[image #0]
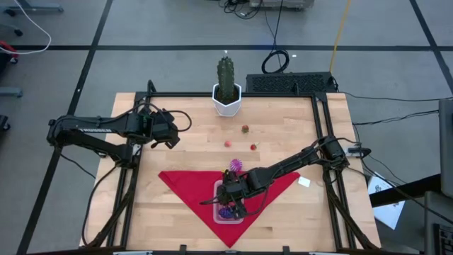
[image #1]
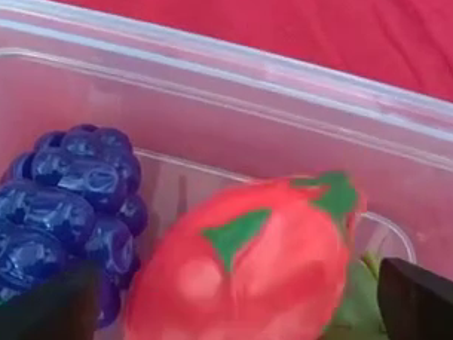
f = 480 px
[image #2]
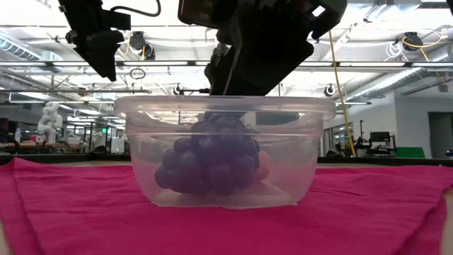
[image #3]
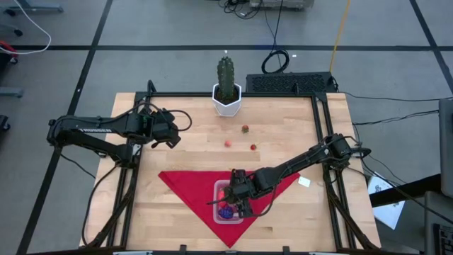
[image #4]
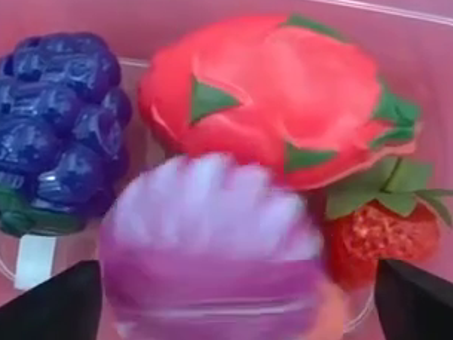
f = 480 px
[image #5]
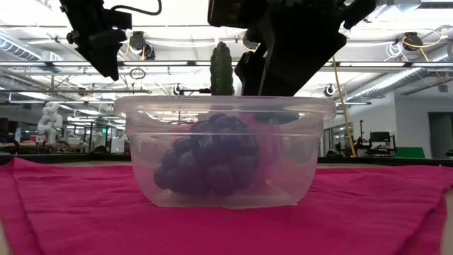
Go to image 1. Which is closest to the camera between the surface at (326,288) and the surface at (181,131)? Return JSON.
{"result": "surface at (326,288)"}
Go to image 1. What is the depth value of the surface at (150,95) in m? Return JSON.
{"result_m": 0.127}
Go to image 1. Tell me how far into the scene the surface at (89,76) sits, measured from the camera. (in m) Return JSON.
{"result_m": 0.125}
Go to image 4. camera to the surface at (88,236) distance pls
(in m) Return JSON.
{"result_m": 0.157}
